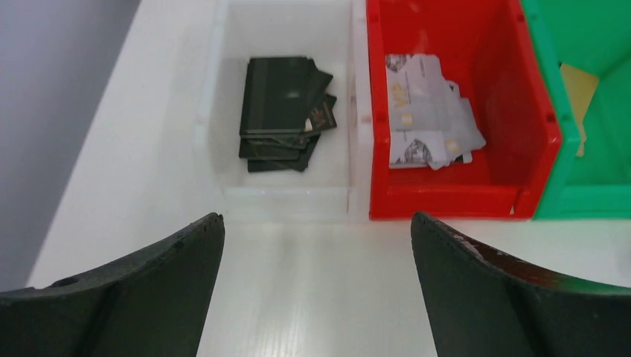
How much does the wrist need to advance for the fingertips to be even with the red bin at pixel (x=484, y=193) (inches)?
2.2 in

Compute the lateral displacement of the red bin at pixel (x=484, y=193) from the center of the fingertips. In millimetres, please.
right: 119 mm

